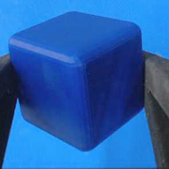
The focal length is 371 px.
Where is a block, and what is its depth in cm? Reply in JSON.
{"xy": [76, 75], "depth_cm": 10.9}
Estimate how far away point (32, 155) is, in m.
0.227
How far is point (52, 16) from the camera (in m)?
0.252
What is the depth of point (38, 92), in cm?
12.7
